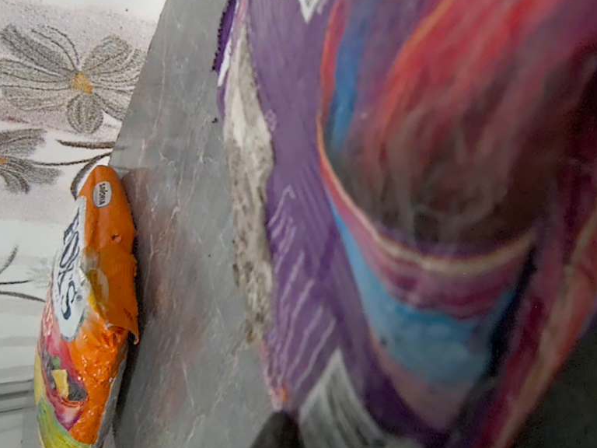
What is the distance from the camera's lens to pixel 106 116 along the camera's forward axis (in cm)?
41.4

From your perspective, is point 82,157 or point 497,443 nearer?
point 497,443

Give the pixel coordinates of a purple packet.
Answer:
(460, 55)

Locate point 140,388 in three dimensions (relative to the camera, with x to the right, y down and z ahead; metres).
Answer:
(-0.078, 0.076, 0.298)

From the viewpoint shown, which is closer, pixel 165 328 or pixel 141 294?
pixel 165 328

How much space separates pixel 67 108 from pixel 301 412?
1.231 feet

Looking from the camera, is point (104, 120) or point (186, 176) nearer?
point (186, 176)

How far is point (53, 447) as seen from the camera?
0.322m

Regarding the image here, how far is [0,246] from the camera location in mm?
536

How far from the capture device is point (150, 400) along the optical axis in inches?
11.13

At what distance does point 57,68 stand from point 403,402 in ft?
1.214

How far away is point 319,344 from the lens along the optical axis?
0.256ft

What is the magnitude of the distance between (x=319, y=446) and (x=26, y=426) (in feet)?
2.707

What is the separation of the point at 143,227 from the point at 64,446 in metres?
0.113

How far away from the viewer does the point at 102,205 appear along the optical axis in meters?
0.324

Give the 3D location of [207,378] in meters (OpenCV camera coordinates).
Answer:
(-0.033, 0.053, 0.217)

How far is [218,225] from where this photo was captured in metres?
0.212

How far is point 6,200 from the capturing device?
0.482m
